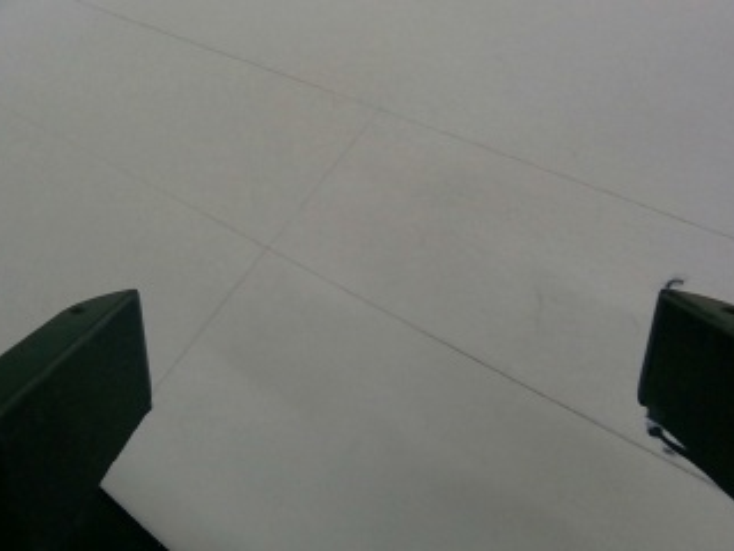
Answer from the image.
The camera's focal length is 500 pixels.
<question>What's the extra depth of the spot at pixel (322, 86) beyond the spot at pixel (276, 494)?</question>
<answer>~0.095 m</answer>
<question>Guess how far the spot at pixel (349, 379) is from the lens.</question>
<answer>~0.181 m</answer>
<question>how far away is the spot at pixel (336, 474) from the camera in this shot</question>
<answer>~0.166 m</answer>
